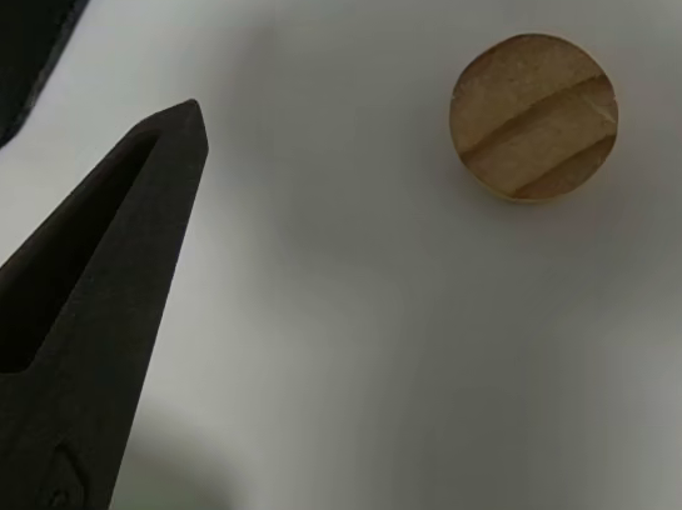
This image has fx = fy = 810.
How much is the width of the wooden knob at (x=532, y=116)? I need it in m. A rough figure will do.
About 0.03 metres
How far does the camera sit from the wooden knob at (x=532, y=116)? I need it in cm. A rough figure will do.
About 16 centimetres
